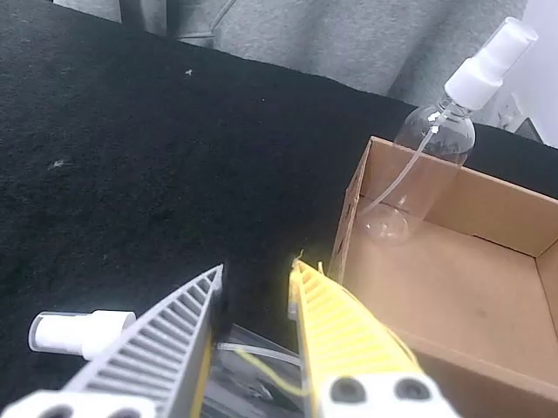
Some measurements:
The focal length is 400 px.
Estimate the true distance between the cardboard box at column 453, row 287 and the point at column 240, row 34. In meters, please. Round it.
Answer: That's roughly 0.44 m.
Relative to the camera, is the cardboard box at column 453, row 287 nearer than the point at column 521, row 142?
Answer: yes
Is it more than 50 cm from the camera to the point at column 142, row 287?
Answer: no
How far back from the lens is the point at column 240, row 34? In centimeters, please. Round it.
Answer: Approximately 55 cm.
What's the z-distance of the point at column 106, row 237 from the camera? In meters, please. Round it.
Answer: 0.26 m.
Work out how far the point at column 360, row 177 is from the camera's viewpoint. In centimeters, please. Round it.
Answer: 27 cm.
